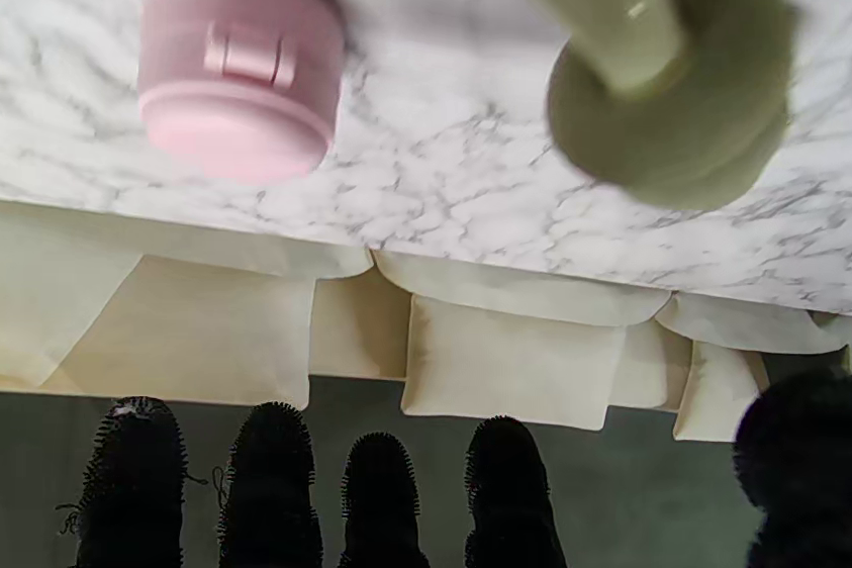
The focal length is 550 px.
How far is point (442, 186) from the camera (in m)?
0.331
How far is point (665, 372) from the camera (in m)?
0.788
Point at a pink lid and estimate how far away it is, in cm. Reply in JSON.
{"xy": [243, 28], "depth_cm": 15.4}
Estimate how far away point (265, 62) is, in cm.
15.6
